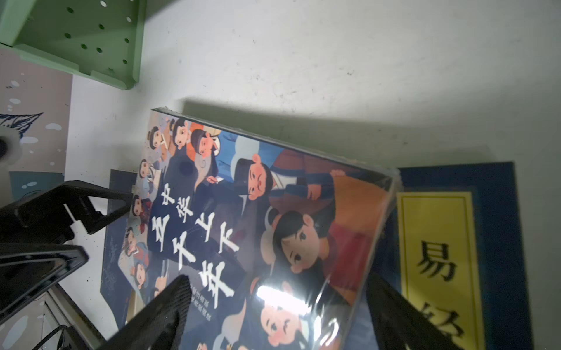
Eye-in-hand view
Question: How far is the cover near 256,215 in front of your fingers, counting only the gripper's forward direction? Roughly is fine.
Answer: Around 4cm to go.

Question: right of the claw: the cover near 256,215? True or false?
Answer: False

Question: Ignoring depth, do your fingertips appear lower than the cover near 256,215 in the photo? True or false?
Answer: True.

